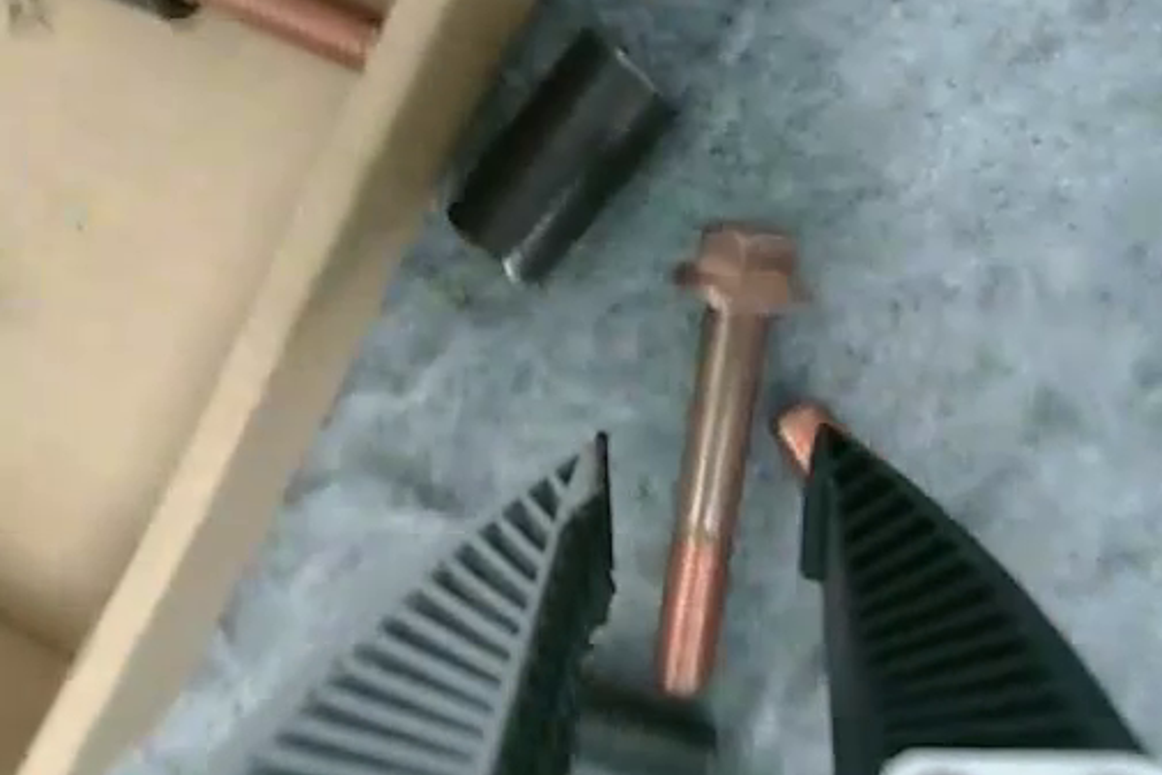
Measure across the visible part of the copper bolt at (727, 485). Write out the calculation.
True span ≈ 6.7 cm
Edge pixels: (719, 635), (741, 227)
Span in pixels = √((741 − 719)² + (635 − 227)²) = 409 px
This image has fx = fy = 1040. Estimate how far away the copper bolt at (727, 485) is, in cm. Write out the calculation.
Distance = focal length × true span / span in pixels = 1040 × 6.7 / 409 = 17.0 cm
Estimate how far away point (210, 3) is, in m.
0.160
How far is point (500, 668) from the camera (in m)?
0.093
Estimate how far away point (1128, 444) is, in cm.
16.8
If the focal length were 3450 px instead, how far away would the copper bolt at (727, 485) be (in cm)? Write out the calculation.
Distance = focal length × true span / span in pixels = 3450 × 6.7 / 409 = 56.5 cm
